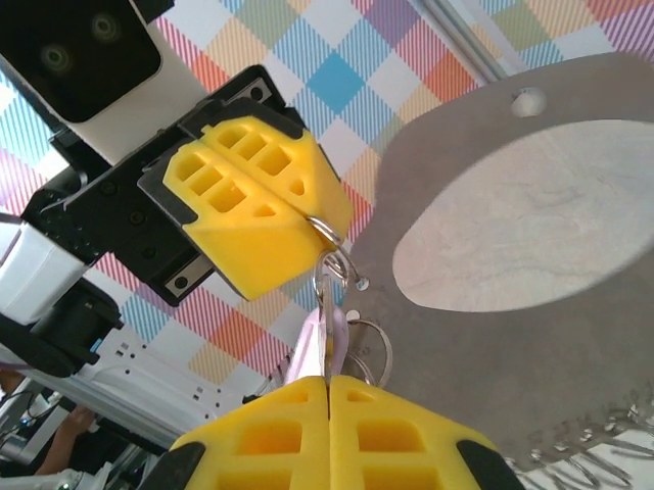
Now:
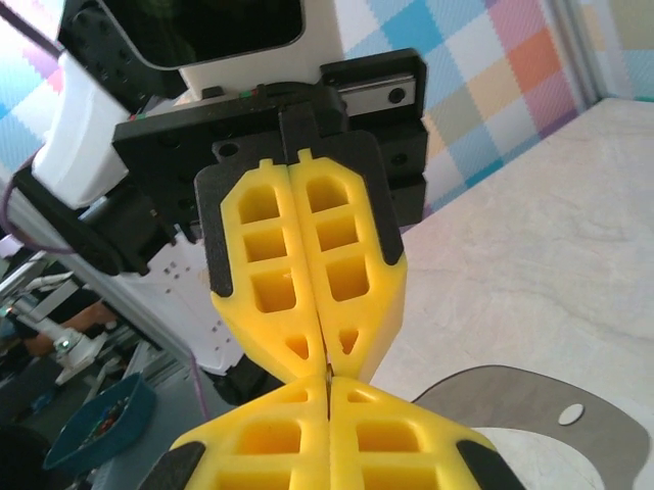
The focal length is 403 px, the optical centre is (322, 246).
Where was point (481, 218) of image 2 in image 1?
[449, 224]
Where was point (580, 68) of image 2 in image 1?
[490, 76]
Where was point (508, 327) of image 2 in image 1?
[505, 307]
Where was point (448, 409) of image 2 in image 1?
[475, 405]
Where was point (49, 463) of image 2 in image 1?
out of view
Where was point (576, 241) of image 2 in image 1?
[539, 212]
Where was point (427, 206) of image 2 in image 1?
[397, 232]
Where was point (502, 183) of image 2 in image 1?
[457, 188]
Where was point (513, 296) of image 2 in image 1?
[500, 279]
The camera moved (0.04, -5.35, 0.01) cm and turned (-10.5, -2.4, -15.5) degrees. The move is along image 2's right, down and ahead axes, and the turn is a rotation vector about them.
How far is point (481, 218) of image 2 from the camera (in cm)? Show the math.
Match in image 1: (449, 224)
Lens distortion: small
Corrected for the turn = (449, 224) rotated by (10.5, 2.4, 15.5) degrees = (482, 187)
Parallax in y = 187 - 218 = -31 px
Pixels from centre = 187 - 246 = -59 px
Depth = (focal length · move down - pixels from centre · move ahead) / parallax = (403 · (-5.35) - (-59) · 0.01) / (-31) = (-2156.05 - (-0.59)) / (-31) = -2155.46 / (-31) = 69.5 cm
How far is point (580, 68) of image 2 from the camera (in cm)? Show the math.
Match in image 1: (490, 76)
Lens distortion: small
Corrected for the turn = (490, 76) rotated by (10.5, 2.4, 15.5) degrees = (581, 39)
Parallax in y = 39 - 68 = -29 px
Pixels from centre = 39 - 246 = -207 px
Depth = (focal length · move down - pixels from centre · move ahead) / parallax = (403 · (-5.35) - (-207) · 0.01) / (-29) = (-2156.05 - (-2.07)) / (-29) = -2153.98 / (-29) = 74.3 cm
